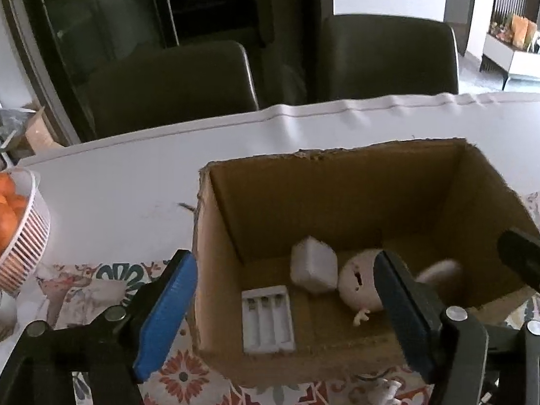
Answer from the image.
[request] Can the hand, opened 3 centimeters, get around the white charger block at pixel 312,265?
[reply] Nope.
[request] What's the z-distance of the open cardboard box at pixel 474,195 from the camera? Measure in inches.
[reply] I'd estimate 9.2 inches.
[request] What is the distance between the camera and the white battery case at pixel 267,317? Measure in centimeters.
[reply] The white battery case at pixel 267,317 sits about 26.5 centimeters away.
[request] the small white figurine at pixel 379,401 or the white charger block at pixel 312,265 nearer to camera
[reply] I'd say the small white figurine.
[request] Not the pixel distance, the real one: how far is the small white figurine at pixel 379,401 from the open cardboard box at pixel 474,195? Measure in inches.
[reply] Roughly 7.9 inches.
